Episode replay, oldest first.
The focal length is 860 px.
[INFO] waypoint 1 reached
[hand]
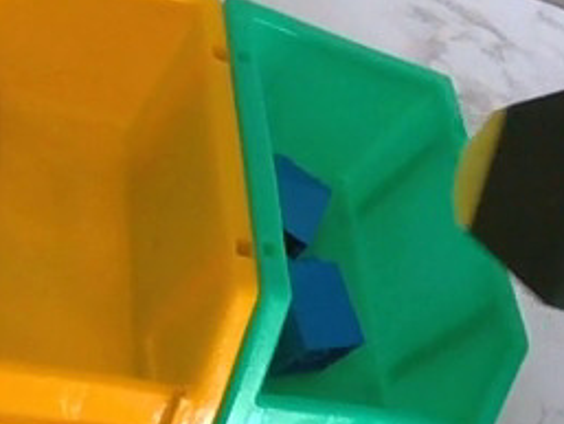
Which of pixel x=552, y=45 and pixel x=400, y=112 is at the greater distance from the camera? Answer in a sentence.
Pixel x=552, y=45, it's more distant.
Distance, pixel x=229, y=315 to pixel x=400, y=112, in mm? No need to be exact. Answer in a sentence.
I get 173 millimetres.
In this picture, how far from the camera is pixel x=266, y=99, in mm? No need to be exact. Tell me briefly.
Looks like 393 millimetres.
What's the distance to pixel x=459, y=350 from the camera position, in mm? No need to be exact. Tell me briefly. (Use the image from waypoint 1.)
353 millimetres, roughly.
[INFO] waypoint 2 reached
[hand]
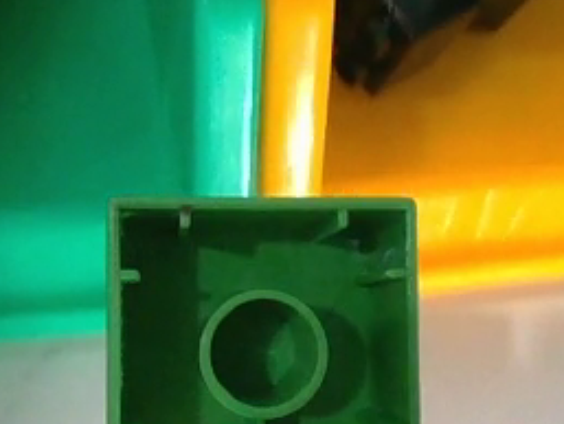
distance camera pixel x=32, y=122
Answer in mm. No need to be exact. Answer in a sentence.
The camera is 196 millimetres from pixel x=32, y=122.
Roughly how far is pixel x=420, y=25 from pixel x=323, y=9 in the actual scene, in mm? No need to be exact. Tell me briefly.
roughly 57 millimetres
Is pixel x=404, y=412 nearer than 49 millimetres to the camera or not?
No
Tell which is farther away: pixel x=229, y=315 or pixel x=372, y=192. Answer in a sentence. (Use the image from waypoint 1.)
It would be pixel x=372, y=192.
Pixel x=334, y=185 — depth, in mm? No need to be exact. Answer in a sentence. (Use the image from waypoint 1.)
The depth is 443 millimetres.
